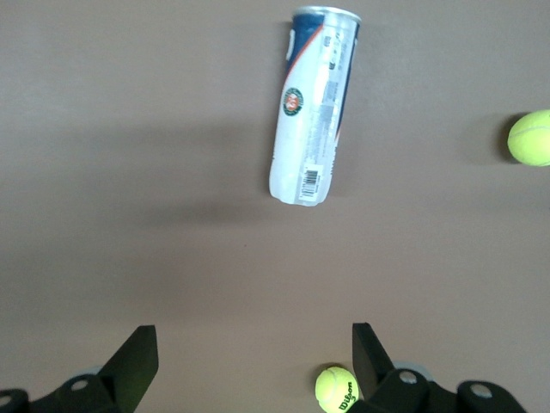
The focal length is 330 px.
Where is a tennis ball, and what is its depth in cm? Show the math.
Location: (529, 133)
Opposite edges: (528, 114), (528, 164)
Size in pixels = 164 - 114 = 50 px
Real size ≈ 5.9 cm
Distance from the camera = focal length · real size / size in pixels = 330 · 5.9 / 50 = 38.9 cm
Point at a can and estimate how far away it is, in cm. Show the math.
Location: (323, 33)
Opposite edges: (280, 100), (342, 111)
Size in pixels = √((342 - 280)² + (111 - 100)²) = 63 px
Real size ≈ 6.9 cm
Distance from the camera = focal length · real size / size in pixels = 330 · 6.9 / 63 = 36.1 cm
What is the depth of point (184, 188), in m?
0.456
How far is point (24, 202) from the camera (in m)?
0.463
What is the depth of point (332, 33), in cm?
33.2
